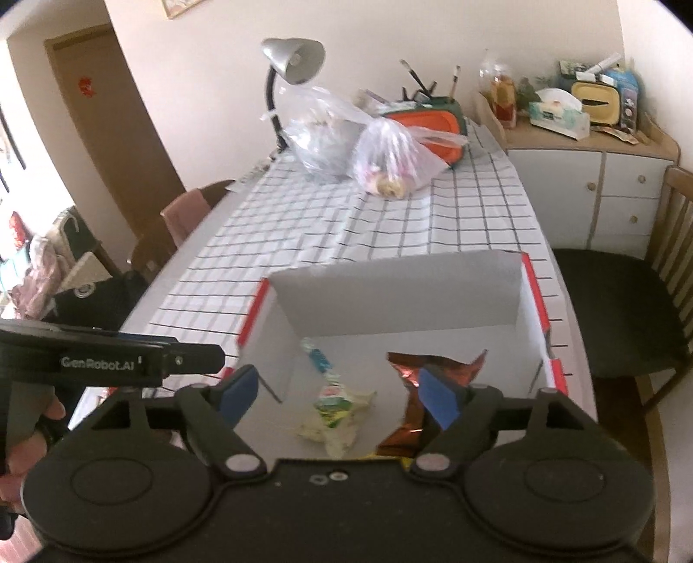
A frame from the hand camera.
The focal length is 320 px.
> Quick one: depth of point (102, 228)? (in millimetres) Leave out the unit.
1749
> How far is point (423, 205) from me, looking through this camera? (in millimetres) Leave out the unit.
564
> Which of point (375, 342) and point (102, 92) is at the greater distance from the camera?
point (102, 92)
> Does the camera see point (495, 315) at a greater distance than point (320, 78)? (Y/N)
N
> what depth is point (557, 187) at
(in millimetres) Leave out the unit.
666
